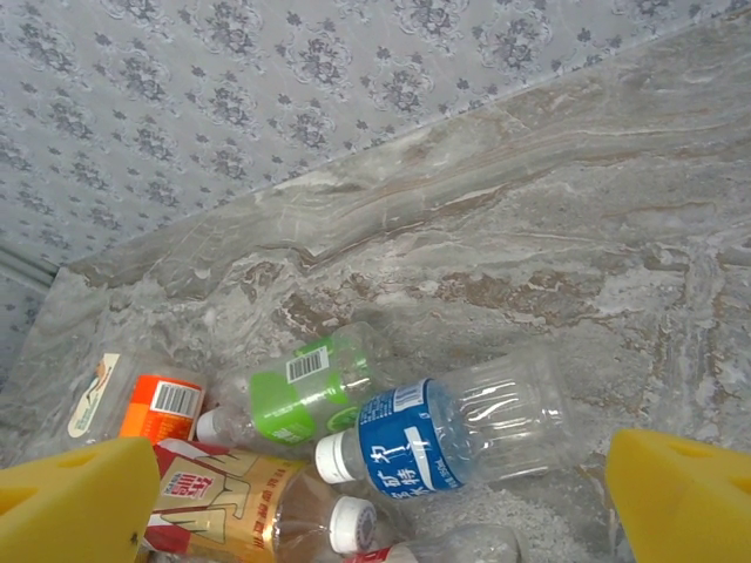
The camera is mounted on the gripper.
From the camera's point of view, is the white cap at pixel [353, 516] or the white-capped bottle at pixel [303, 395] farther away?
white-capped bottle

